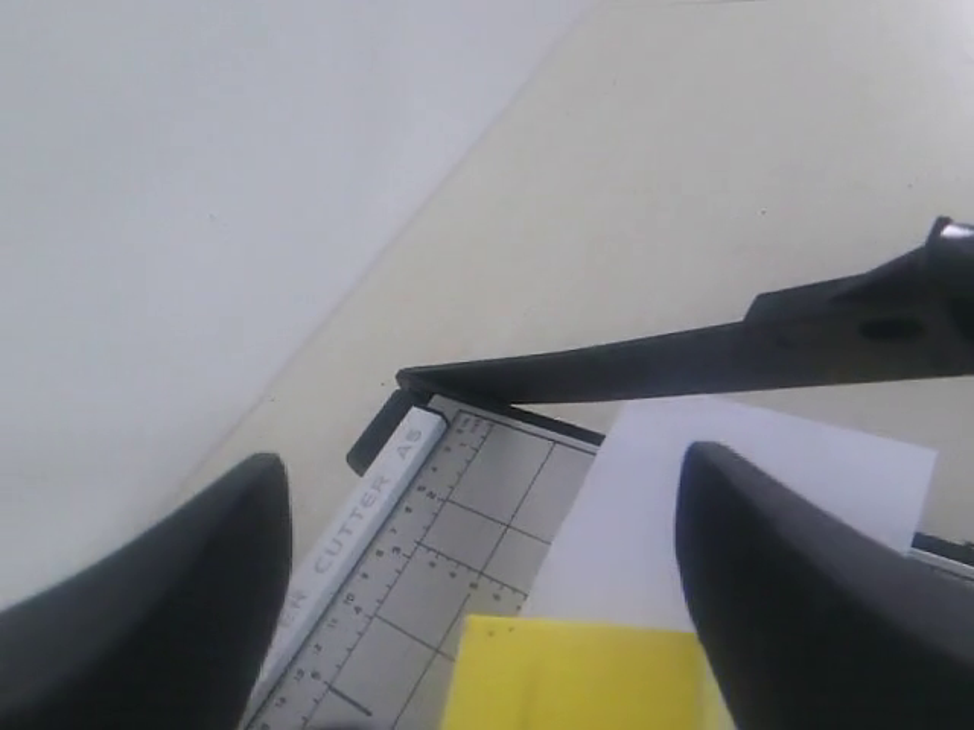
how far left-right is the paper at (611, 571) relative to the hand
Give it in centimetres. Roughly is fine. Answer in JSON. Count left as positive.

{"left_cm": -4}

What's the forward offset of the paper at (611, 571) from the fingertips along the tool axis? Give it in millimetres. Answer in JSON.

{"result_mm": 113}

